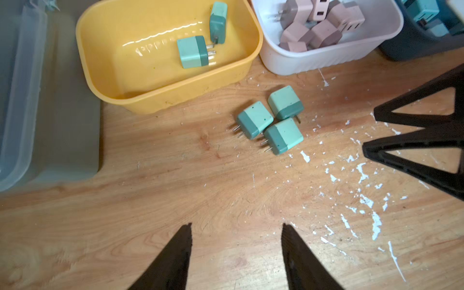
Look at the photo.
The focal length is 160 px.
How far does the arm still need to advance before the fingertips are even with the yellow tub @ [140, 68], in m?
0.242 meters

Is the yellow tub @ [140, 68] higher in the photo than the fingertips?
yes

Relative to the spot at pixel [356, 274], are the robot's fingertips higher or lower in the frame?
higher

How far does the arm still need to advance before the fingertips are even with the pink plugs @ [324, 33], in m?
0.282 meters

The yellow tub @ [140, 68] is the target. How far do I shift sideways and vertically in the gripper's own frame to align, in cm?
16.3 centimeters to the left / 6.6 centimeters up

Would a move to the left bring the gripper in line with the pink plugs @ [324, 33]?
no

